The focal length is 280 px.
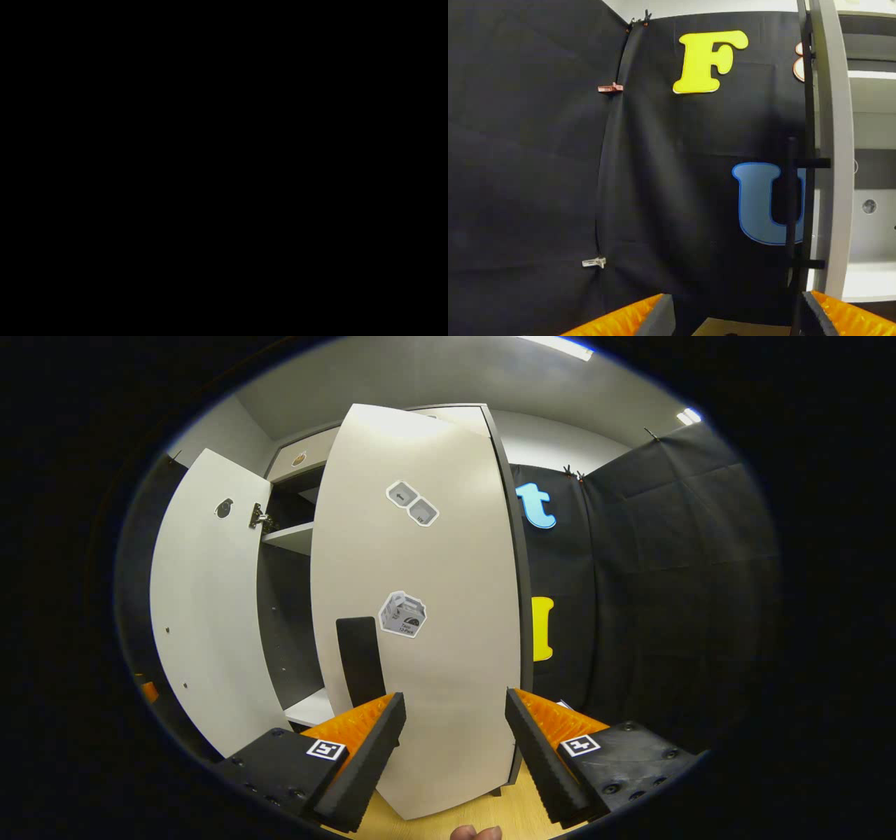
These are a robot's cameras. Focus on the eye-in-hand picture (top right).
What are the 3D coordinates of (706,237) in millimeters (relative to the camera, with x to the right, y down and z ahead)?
(122, 292, 961)

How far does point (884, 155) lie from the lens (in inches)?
21.67

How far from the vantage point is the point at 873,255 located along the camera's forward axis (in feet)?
1.794

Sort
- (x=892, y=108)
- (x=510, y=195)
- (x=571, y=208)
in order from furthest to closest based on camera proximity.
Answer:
(x=571, y=208)
(x=510, y=195)
(x=892, y=108)

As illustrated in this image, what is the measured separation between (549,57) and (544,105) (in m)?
0.187

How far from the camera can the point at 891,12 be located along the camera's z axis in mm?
330

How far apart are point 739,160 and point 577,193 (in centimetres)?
58.6

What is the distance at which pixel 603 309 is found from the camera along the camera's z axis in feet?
2.954

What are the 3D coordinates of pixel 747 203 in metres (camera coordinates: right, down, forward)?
(0.261, 0.142, 0.920)

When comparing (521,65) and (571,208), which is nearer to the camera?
(521,65)

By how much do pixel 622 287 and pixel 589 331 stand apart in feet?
3.314

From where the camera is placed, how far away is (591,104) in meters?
0.970

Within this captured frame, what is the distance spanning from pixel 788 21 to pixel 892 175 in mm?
863

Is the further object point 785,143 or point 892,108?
point 785,143

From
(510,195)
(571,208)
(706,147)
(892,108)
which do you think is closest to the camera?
(892,108)

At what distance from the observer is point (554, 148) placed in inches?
32.45

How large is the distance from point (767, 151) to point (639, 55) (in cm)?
75.3

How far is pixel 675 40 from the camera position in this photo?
1.104 meters

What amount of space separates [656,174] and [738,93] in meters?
0.464

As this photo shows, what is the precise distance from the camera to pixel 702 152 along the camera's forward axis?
990 mm

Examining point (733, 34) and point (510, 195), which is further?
point (733, 34)

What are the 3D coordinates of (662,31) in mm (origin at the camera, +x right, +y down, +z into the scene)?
(-78, -730, 1142)

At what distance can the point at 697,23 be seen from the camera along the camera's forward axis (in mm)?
1093
